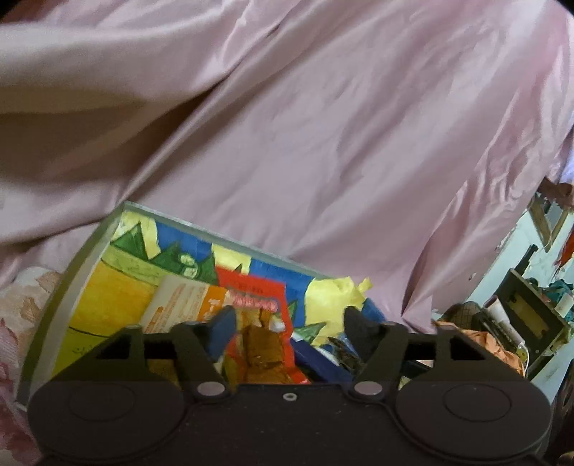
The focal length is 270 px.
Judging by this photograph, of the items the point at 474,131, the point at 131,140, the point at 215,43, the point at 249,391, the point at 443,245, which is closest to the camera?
the point at 249,391

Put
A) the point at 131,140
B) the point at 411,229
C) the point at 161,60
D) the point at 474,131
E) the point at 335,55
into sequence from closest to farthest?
1. the point at 161,60
2. the point at 131,140
3. the point at 335,55
4. the point at 474,131
5. the point at 411,229

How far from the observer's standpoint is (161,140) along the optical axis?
0.723 ft

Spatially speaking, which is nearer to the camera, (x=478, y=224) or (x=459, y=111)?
(x=459, y=111)

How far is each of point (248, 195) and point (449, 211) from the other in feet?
1.57

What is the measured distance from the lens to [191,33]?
0.14 meters

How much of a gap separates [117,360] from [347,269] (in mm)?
448

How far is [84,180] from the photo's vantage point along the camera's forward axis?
201mm

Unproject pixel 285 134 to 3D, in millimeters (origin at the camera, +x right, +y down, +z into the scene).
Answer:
(-5, -157, 347)

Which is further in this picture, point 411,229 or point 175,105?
point 411,229

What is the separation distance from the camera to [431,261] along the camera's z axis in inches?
22.49

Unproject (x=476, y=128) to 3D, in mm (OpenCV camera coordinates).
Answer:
(335, -215, 362)

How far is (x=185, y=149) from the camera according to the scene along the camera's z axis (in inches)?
11.62

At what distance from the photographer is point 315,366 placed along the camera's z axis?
0.685ft

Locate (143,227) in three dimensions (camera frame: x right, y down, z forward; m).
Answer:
(-0.160, -0.023, 0.264)

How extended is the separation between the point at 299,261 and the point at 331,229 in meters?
0.07

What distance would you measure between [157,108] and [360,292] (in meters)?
0.34

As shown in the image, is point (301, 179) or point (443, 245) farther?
point (443, 245)

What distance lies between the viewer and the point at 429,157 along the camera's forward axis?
14.23 inches

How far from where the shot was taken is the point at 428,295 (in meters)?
0.58

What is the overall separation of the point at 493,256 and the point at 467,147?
56.7 cm

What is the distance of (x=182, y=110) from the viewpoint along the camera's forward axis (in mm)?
207

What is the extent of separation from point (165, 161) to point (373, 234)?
0.34m
